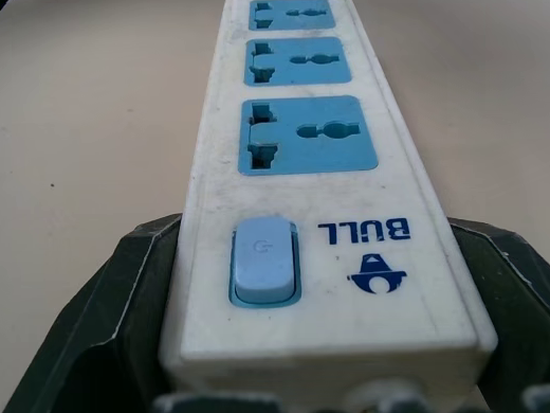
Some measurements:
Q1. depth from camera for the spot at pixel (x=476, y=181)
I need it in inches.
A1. 5.2 in

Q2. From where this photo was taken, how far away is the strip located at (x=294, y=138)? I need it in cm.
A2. 10.3 cm

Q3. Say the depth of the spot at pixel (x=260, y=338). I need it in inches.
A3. 2.6 in

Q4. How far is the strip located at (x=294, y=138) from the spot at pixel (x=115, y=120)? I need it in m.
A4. 0.093 m

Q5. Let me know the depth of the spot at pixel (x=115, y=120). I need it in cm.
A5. 16.4 cm

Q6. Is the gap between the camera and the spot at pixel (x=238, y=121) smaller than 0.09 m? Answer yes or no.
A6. no

